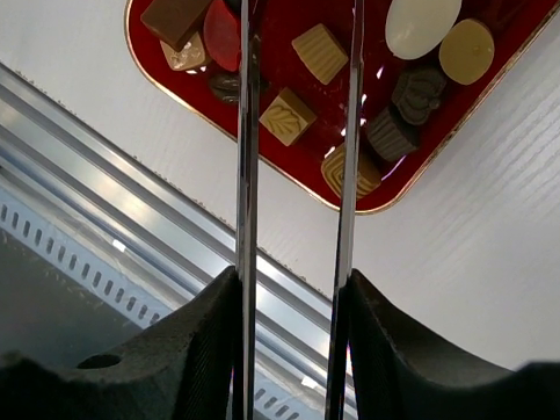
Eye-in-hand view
1. Can you measure the brown block at (x=288, y=117) to the chocolate at (x=176, y=12)? Use cm.
7.1
2. For my lab report, what is the width of the brown block at (x=288, y=117)? Use cm.
2.2
3. How far is the chocolate at (x=176, y=12) from me, looking through this camera? Use cm.
21.2
